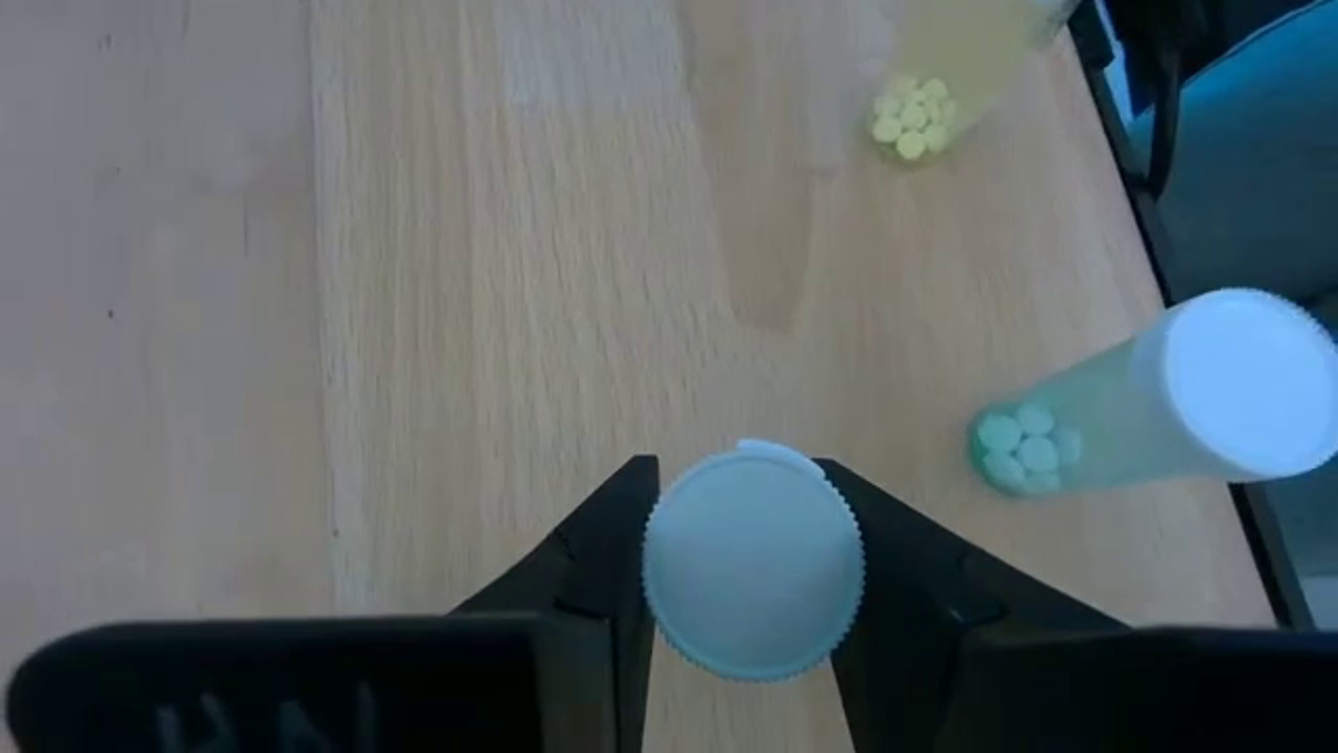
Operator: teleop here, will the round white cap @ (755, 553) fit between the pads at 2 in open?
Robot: yes
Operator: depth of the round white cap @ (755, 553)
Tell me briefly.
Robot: The round white cap @ (755, 553) appears at a camera distance of 7.9 cm.
